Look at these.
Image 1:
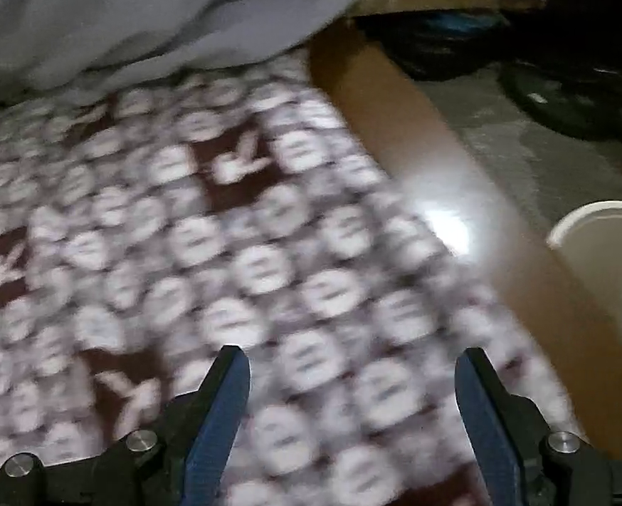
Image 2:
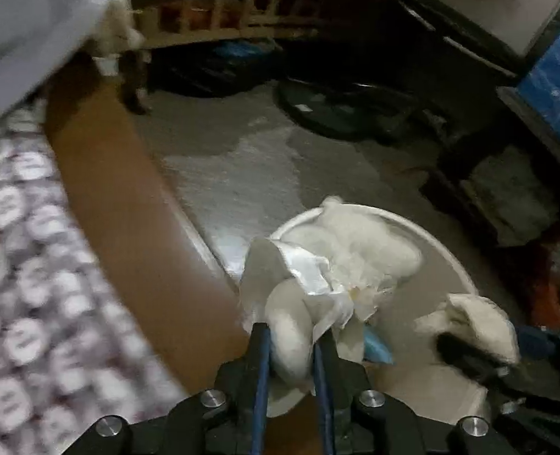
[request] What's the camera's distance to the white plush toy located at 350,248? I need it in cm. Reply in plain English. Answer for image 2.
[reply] The estimated depth of the white plush toy located at 350,248 from the camera is 15 centimeters.
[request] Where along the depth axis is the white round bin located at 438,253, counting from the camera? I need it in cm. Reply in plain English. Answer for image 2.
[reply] Relative to the camera, the white round bin located at 438,253 sits at a depth of 37 centimeters.
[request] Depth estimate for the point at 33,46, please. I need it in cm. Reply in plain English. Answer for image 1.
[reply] Measured from the camera, the point at 33,46 is 25 centimeters away.
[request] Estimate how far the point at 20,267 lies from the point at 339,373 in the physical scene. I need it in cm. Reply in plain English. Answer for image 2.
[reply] The real-world distance between the point at 339,373 and the point at 20,267 is approximately 18 centimeters.
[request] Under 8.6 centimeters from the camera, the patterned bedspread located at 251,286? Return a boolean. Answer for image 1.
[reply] False
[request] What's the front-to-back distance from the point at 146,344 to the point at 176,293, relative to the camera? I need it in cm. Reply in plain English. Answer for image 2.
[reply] Seen from the camera, the point at 176,293 lies further off than the point at 146,344 by about 3 centimeters.
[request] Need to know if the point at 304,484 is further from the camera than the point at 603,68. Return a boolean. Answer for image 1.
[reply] False
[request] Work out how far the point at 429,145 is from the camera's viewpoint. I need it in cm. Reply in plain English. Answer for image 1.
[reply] The point at 429,145 appears at a camera distance of 26 centimeters.
